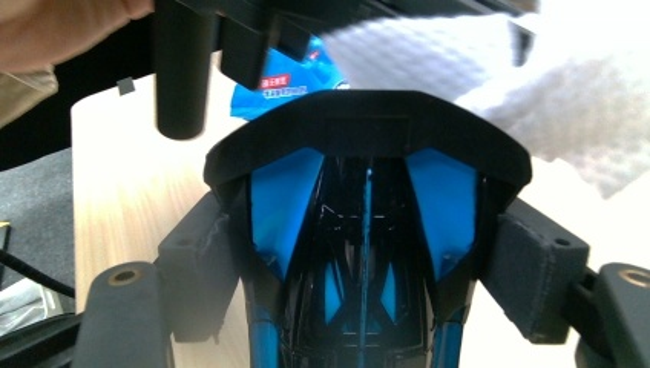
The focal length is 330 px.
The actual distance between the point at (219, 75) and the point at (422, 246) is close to seventeen inches.
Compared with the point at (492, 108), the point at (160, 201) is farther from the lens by eight inches.
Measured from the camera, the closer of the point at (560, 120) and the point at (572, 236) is the point at (572, 236).
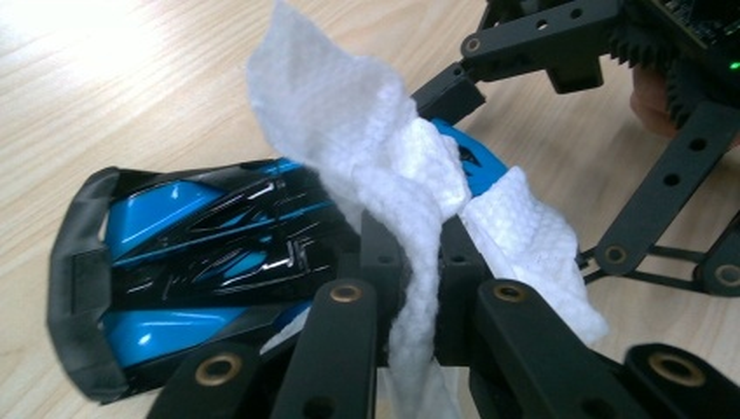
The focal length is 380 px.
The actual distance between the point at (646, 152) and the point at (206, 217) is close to eight inches.
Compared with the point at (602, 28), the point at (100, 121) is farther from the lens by two inches.
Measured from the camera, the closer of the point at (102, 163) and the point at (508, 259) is the point at (508, 259).
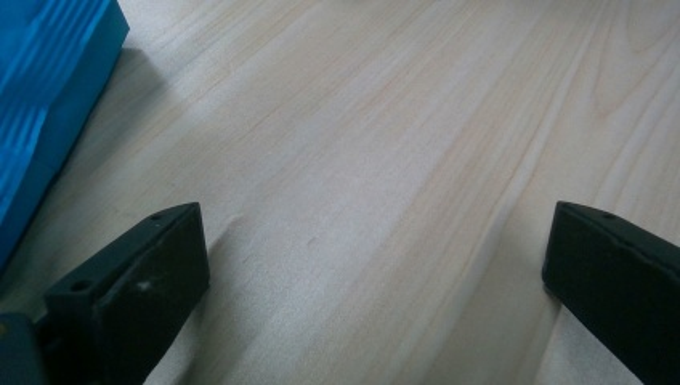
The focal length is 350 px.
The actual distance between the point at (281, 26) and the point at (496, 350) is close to five inches.
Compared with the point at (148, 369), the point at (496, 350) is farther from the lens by one inch.
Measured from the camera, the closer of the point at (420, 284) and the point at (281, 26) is the point at (420, 284).
